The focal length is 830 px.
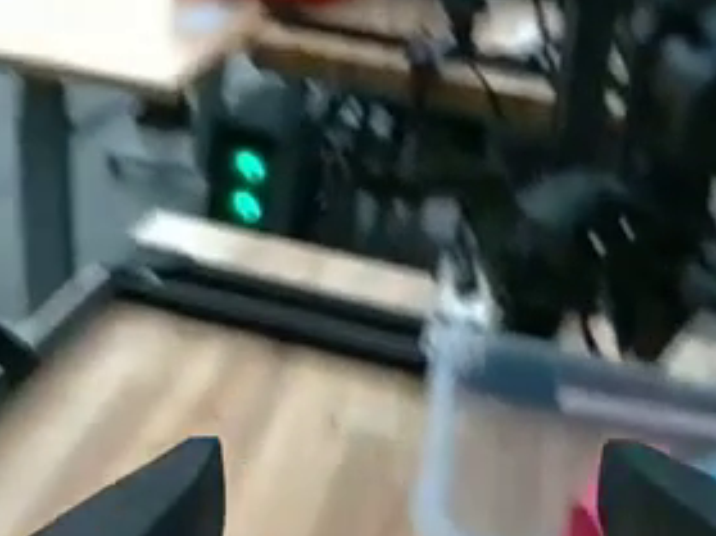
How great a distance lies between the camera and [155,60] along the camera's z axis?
61.04 inches

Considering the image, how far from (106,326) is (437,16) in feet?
5.392

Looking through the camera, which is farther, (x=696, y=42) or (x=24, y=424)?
(x=24, y=424)

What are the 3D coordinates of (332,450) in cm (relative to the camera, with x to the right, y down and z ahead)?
(-2.0, 13.9, 62.4)

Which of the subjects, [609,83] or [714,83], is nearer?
[714,83]

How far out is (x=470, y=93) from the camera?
5.682ft

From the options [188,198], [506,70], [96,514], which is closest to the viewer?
[96,514]

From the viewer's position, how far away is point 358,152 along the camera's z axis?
8.608ft

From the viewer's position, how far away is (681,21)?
16.40 inches

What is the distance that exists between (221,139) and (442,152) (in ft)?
2.212

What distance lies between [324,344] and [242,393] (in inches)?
4.03

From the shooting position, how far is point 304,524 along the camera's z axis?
0.551m

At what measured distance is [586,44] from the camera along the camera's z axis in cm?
62.5

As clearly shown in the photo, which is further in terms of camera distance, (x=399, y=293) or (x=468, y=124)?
(x=468, y=124)

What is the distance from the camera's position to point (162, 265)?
31.55 inches

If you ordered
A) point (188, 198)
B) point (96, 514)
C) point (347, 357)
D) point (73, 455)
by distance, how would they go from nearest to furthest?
point (96, 514), point (73, 455), point (347, 357), point (188, 198)

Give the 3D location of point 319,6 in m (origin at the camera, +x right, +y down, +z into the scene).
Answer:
(-0.096, -0.637, 2.096)

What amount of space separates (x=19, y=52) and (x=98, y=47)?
0.148 meters

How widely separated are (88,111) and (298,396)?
3442 millimetres

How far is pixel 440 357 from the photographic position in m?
0.502

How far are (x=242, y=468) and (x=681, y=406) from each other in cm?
30.1

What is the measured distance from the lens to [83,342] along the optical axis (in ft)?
2.282

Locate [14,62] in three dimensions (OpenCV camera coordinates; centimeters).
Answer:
(-59.7, -35.3, 146.0)
